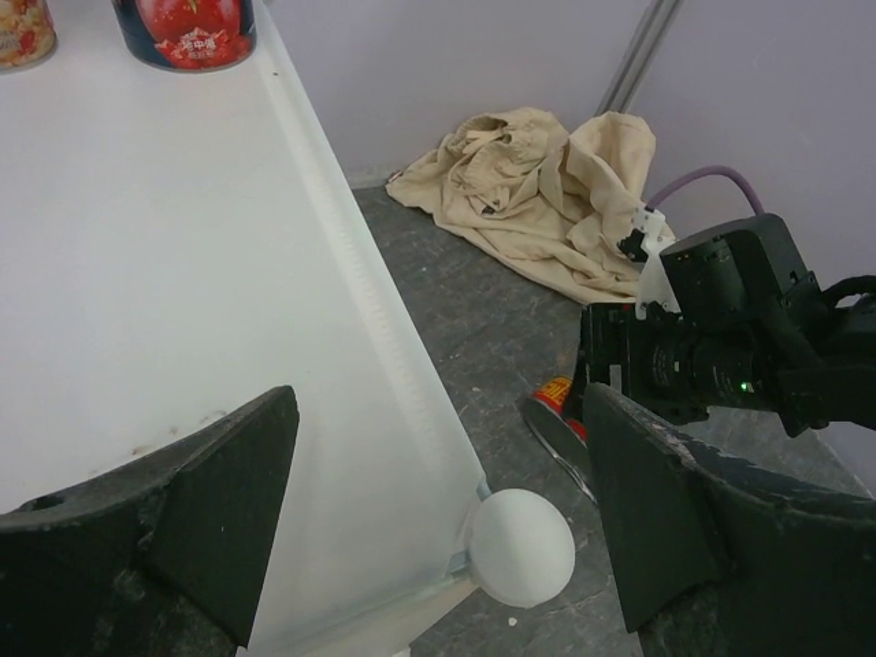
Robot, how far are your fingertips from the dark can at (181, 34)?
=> 10.1 inches
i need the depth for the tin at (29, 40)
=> 10.5 inches
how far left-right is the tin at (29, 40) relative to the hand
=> Left: 8.1 inches
